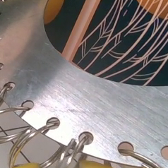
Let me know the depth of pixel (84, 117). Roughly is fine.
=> I'd say 9 centimetres.
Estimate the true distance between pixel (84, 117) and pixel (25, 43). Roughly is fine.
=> That's roughly 4 centimetres.
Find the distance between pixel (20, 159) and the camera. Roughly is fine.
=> 49 centimetres or so.
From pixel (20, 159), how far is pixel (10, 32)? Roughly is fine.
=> About 41 centimetres apart.
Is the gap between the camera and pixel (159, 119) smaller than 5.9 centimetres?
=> no
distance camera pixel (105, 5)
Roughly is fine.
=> Looks like 68 centimetres.
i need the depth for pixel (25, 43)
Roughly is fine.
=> Somewhere near 11 centimetres.
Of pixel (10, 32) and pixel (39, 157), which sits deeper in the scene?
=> I think pixel (39, 157).
